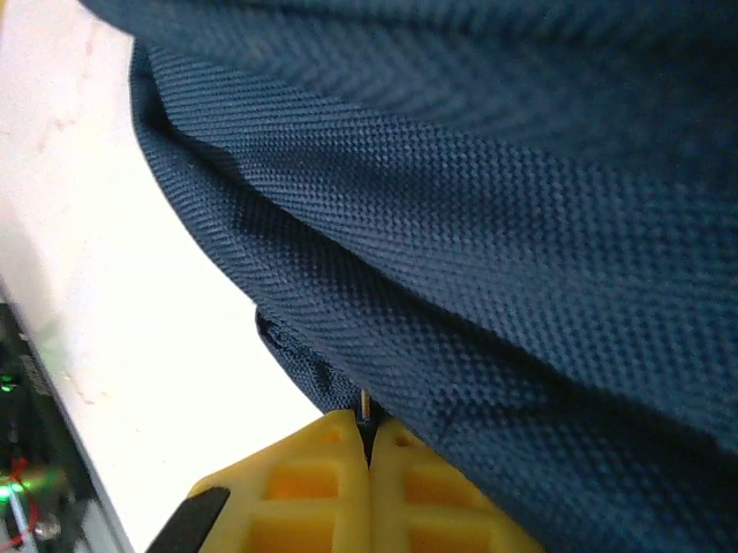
Query: Camera-to-pixel (117, 136) range (cm)? Reply in plain English.
Result: 23 centimeters.
Query: Estimate the distance from the camera to pixel (114, 433). Measure in cm. Reply in plain English.
Result: Somewhere near 22 centimeters.
Query: camera distance: pixel (221, 309) less than pixel (554, 363)? Answer yes or no.
Result: No
Query: Would pixel (423, 520) be more than 14 centimeters from the camera in this shot? Answer yes or no.
Result: No
Query: So how far away from us is pixel (388, 190) in this picture (cm)? Reply in plain English.
Result: I'd say 7 centimeters.
